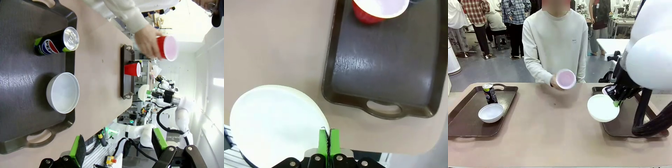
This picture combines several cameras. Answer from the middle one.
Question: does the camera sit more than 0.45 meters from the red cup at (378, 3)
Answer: nope

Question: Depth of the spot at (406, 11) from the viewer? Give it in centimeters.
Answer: 32.5 centimeters

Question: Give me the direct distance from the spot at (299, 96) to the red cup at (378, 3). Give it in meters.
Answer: 0.197 meters

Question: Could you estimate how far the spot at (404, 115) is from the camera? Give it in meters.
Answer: 0.331 meters

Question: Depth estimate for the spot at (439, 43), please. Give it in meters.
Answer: 0.338 meters

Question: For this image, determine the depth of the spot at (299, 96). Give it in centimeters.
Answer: 13.5 centimeters

